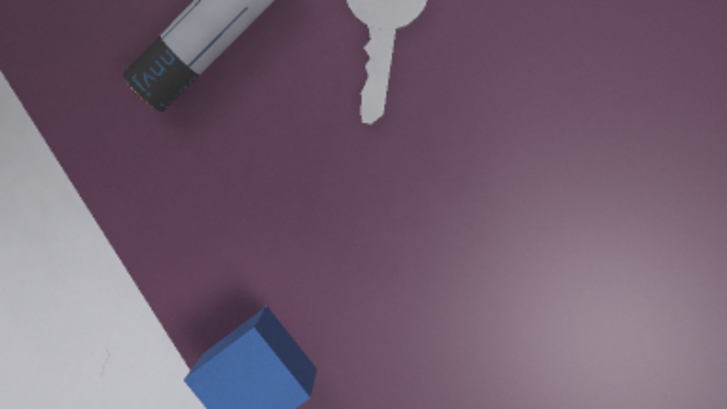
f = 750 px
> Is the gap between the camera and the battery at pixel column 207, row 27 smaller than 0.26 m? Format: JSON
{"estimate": true}
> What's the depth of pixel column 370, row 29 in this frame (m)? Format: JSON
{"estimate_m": 0.205}
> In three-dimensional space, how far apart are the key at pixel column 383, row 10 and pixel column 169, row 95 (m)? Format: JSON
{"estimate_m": 0.061}
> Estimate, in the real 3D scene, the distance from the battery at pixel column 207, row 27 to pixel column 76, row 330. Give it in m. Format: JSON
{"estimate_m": 0.096}
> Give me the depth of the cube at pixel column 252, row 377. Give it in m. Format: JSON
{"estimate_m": 0.193}
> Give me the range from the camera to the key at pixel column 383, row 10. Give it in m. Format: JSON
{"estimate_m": 0.204}
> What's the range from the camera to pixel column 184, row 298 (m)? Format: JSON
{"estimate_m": 0.216}
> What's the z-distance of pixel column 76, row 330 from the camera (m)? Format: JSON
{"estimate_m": 0.218}
